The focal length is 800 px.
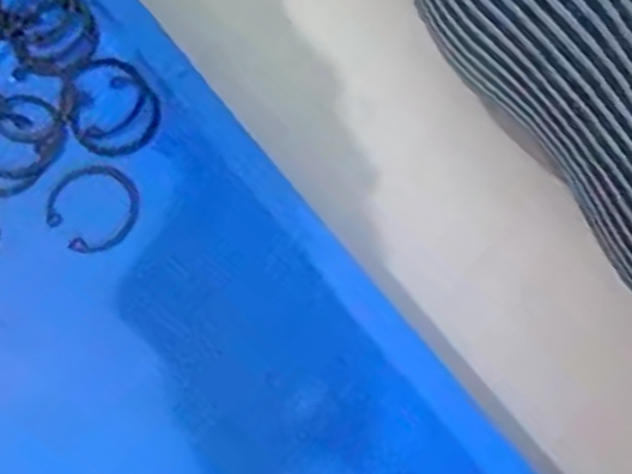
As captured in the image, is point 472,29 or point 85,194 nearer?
point 472,29

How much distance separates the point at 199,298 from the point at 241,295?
0.02 m

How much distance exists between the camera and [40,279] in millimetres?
319

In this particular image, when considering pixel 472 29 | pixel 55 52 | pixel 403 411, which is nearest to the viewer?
pixel 472 29

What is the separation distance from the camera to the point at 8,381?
1.026ft

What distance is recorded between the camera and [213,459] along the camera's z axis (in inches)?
12.32

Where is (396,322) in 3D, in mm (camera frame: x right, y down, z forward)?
(32, 33, 314)

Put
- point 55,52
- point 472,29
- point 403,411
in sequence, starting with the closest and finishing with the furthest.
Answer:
point 472,29
point 403,411
point 55,52

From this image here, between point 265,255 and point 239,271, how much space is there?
0.46 inches

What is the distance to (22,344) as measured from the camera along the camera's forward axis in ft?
1.03

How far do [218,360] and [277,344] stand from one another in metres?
0.02

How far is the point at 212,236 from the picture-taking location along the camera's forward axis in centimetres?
32.3

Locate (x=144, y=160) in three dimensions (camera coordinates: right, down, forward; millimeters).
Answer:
(-70, -31, 329)

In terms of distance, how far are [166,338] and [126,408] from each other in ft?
0.10

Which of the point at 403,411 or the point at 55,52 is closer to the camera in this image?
the point at 403,411

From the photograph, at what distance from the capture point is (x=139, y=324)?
0.32m

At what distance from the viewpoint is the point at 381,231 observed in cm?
32.1

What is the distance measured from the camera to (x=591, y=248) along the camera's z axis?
1.008 feet

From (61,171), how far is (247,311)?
9.5cm

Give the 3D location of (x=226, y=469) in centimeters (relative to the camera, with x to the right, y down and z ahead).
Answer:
(-3.4, 8.8, 31.1)

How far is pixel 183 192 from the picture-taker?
1.056 ft

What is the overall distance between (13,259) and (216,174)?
0.09m

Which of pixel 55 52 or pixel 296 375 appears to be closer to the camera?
pixel 296 375
